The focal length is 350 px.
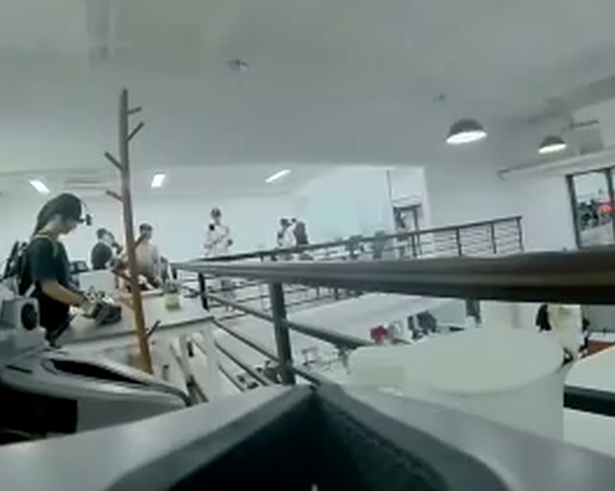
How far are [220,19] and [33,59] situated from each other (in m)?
2.193

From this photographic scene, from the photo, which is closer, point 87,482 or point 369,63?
point 87,482

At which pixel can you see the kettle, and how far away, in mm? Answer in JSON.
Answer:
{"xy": [476, 382], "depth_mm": 245}

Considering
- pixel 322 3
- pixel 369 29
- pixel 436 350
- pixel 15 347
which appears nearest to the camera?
pixel 15 347

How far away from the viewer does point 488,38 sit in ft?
12.177

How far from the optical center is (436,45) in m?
3.918

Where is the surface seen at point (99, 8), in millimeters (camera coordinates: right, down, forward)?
(-2000, -2207, 2637)

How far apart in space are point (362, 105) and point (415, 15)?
1644 millimetres

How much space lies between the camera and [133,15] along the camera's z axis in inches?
114.80

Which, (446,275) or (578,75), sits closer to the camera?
(446,275)

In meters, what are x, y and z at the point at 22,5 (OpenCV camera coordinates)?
(-2.661, -2.146, 2.305)

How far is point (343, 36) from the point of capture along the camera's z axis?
12.321 ft

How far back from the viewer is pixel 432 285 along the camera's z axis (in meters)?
0.679

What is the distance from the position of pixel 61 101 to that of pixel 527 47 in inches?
235.22

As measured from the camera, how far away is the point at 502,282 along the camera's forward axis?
539mm

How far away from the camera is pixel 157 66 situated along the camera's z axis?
3.653 meters

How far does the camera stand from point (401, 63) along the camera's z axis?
170.69 inches

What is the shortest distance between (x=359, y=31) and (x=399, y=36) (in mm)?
520
